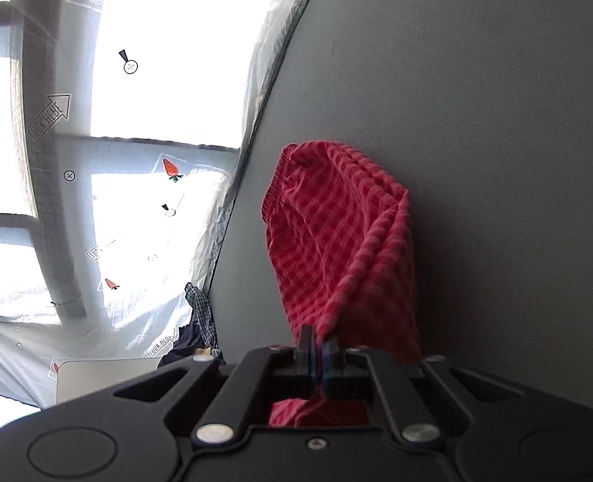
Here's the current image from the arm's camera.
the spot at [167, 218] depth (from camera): 34.5 in.
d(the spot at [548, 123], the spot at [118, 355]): 52.8 in.
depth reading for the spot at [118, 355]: 44.1 in.
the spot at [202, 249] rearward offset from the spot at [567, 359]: 33.5 in.
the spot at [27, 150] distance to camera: 23.2 in.
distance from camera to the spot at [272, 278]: 23.5 in.
